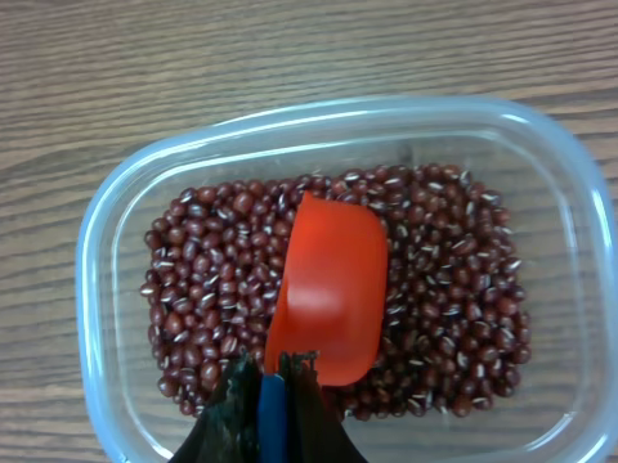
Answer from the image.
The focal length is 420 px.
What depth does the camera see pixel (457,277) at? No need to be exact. Close to 156 mm.
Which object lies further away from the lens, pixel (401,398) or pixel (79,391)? Pixel (79,391), by depth.
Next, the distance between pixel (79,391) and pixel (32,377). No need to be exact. My estimate is 26 mm.
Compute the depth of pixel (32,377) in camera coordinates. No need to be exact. That's 199 mm.
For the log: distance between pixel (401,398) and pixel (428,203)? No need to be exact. ~71 mm
